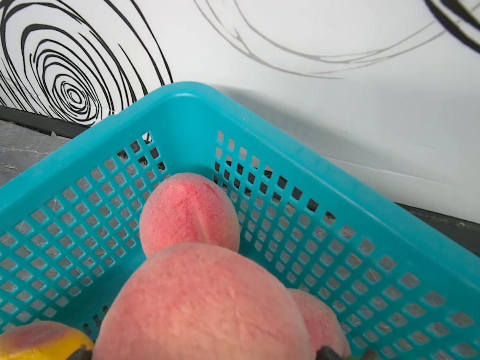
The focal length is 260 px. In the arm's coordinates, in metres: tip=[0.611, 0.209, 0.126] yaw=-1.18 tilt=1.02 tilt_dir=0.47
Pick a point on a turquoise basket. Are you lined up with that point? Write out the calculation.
Turquoise basket: pixel (39, 255)
Where the gripper would land if it went straight down: (205, 332)
Error right in the picture: about -0.118 m
Error up in the picture: about 0.045 m
Picture right, in the arm's axes = (cos(yaw), sin(yaw)) = (cos(-1.18), sin(-1.18)) = (0.381, -0.925)
Picture up, in the arm's axes = (-sin(yaw), cos(yaw)) = (0.925, 0.381)
Move = error right * picture right + error up * picture up = -0.118 * (0.381, -0.925) + 0.045 * (0.925, 0.381) = (-0.003, 0.126) m
New position = tip + move = (0.611, 0.209) + (-0.003, 0.126) = (0.608, 0.335) m
Length of the move = sqrt((-0.003)^2 + 0.126^2) = 0.126 m
Lined up (within 0.02 m)? 0.126 >= 0.02, so no
